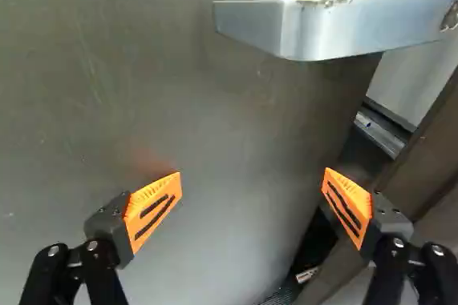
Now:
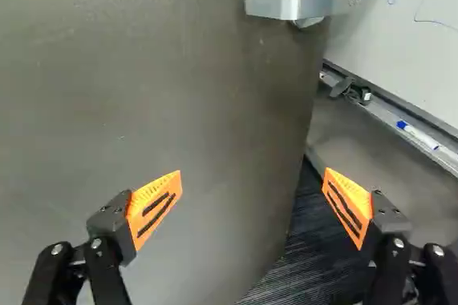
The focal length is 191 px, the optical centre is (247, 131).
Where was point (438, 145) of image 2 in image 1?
[371, 123]
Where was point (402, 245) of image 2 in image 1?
on the gripper
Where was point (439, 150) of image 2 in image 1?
[371, 128]
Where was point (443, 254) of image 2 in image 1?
on the gripper
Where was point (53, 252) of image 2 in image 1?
on the gripper
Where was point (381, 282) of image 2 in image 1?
on the gripper
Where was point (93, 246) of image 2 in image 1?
on the gripper
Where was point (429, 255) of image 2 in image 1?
on the gripper
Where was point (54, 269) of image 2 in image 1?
on the gripper
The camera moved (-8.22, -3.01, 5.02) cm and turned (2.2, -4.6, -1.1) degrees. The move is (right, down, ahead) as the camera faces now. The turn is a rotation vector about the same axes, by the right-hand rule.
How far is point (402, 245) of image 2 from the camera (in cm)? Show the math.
Same point in image 1: it moves with the camera, so can't triangulate
Depth ≈ 10.2 cm
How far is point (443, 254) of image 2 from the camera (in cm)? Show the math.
Same point in image 1: it moves with the camera, so can't triangulate
Depth ≈ 9.4 cm
